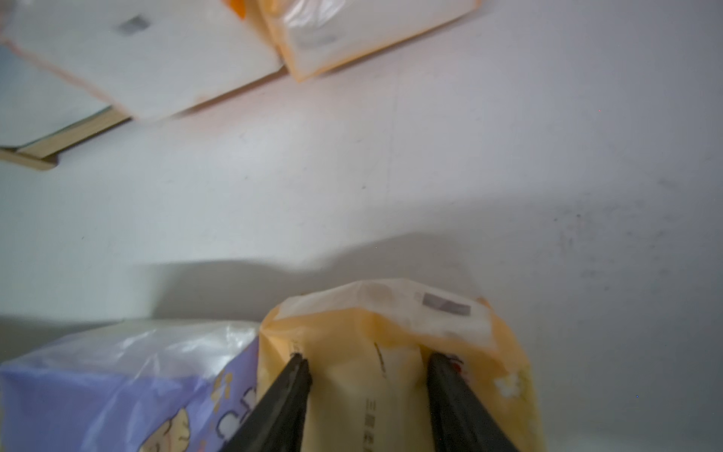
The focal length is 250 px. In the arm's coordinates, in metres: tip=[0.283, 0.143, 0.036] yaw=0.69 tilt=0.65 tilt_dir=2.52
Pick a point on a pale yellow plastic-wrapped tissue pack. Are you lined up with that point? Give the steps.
Pale yellow plastic-wrapped tissue pack: at (340, 19)
Where the gripper would land, going straight down: (364, 369)
Gap right in the image ~ -0.010 m
Gap up in the image ~ 0.135 m
Image right, in the arm's axes = (cos(yaw), sin(yaw)) = (cos(0.69), sin(0.69)) = (0.771, 0.637)
Image up, in the arm's axes = (-sin(yaw), cos(yaw)) = (-0.637, 0.771)
Move = gap right * image right + gap up * image up = -0.010 * (0.771, 0.637) + 0.135 * (-0.637, 0.771) = (-0.094, 0.098) m
New position = tip + move = (0.283, 0.143) + (-0.094, 0.098) = (0.189, 0.241) m
Length of the move = sqrt((-0.094)**2 + 0.098**2) = 0.136 m
Lined up (within 0.02 m)? 0.136 >= 0.02, so no
